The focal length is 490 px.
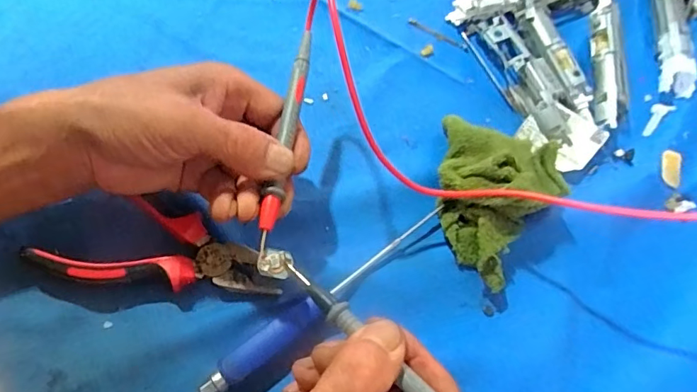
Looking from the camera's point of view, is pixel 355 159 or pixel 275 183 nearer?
pixel 275 183

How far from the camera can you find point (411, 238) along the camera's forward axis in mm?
332

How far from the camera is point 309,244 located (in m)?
0.326

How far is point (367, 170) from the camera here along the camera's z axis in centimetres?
35.2

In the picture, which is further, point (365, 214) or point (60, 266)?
point (365, 214)

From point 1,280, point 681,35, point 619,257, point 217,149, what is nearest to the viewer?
point 217,149

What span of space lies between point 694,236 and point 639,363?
0.098 m

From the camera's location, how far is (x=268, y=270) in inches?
10.39

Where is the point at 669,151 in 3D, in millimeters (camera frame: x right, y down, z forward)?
(212, -28, 373)

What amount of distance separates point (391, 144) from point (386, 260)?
89 mm

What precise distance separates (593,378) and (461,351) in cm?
7.8

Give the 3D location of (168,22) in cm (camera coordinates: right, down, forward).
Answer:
(-14.5, -13.8, 38.8)

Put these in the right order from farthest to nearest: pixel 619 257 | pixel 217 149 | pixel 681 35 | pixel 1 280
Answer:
pixel 681 35, pixel 619 257, pixel 1 280, pixel 217 149

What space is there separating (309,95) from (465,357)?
21.0 centimetres

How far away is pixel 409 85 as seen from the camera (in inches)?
15.19

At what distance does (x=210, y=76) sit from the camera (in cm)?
27.3

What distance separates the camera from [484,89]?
395 millimetres

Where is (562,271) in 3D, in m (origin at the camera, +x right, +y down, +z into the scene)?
(0.134, 0.050, 0.337)

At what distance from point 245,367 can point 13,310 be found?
0.151m

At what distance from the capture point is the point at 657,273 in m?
0.345

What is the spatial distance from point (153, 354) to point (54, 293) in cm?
7.6

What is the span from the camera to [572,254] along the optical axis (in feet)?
1.118

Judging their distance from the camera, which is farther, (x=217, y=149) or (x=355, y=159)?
(x=355, y=159)
